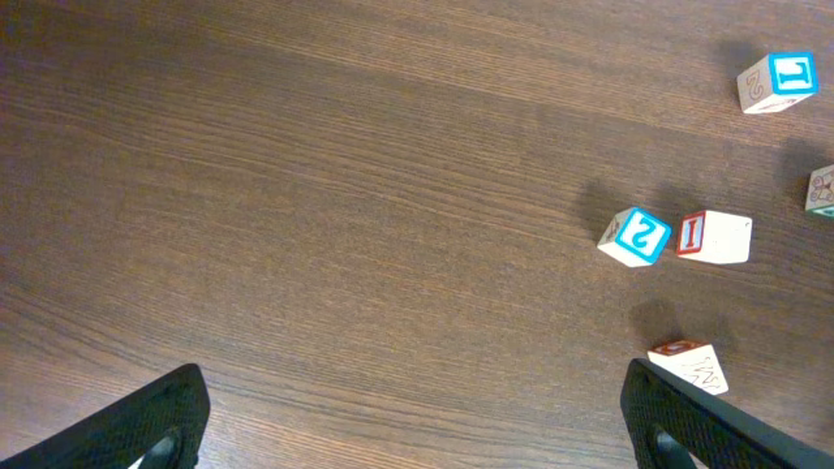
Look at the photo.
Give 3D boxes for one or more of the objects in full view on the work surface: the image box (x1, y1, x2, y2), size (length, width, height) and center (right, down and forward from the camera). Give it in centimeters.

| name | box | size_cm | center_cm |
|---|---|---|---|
| white letter block | [676, 211, 752, 264] | [3.6, 3.3, 3.2] | [20.6, 0.4, 29.5] |
| white letter block | [598, 207, 671, 267] | [3.4, 3.3, 3.1] | [15.1, 0.3, 29.8] |
| white letter block | [736, 52, 820, 113] | [3.6, 3.5, 3.4] | [25.9, -10.7, 30.8] |

